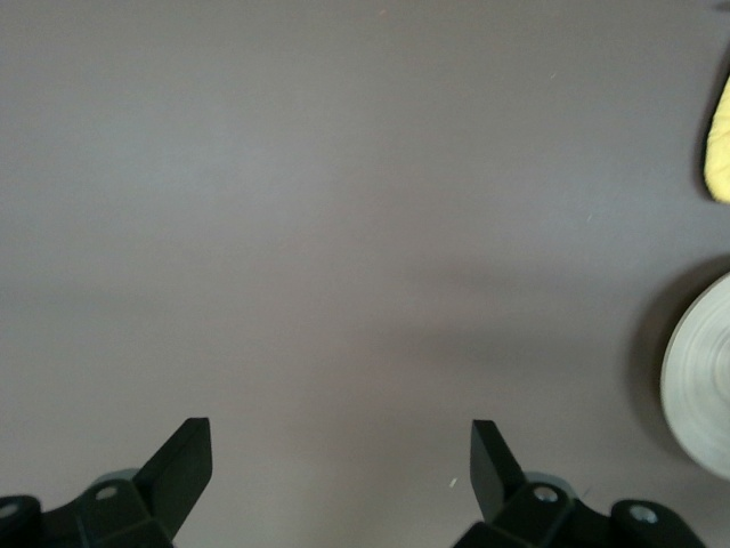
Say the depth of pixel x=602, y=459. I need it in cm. 60.5
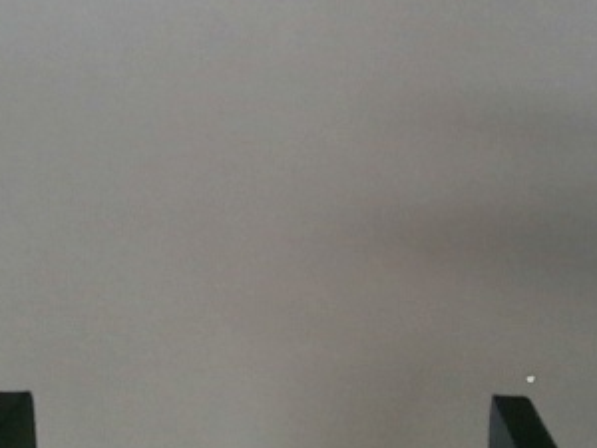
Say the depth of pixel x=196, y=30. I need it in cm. 59.4
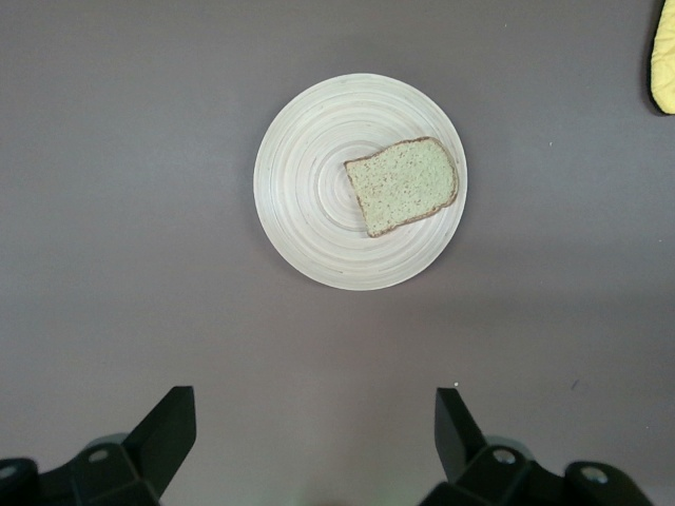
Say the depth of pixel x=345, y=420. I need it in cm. 67.1
